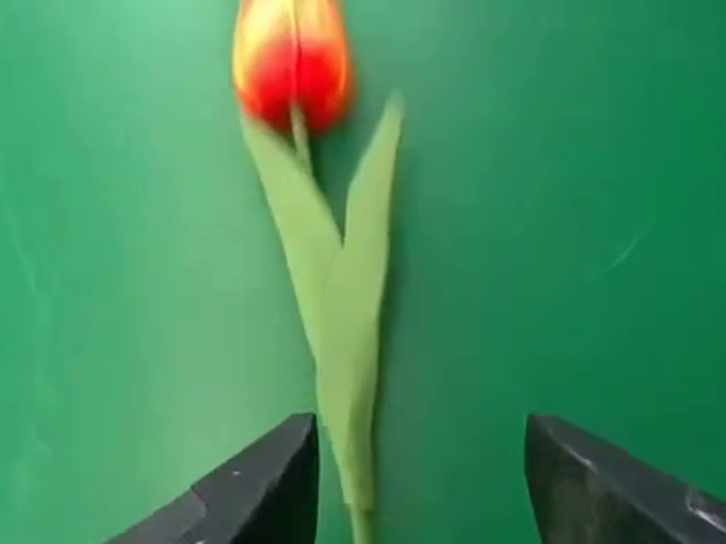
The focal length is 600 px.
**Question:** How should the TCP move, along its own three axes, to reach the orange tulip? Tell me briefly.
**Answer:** 0.030 metres to the left, 0.072 metres up and 0.077 metres forward from the fingertips.

